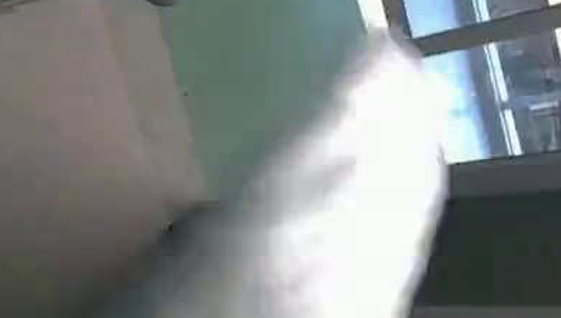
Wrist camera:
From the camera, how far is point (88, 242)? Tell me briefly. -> Its depth is about 29.6 cm.
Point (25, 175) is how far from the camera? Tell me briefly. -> Approximately 26.9 cm.
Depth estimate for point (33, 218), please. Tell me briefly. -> 27.1 cm or so.
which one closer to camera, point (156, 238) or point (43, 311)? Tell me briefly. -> point (43, 311)
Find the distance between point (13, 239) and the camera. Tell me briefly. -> I'd say 26.1 cm.
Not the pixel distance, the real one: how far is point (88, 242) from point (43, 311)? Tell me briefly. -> approx 3.9 cm
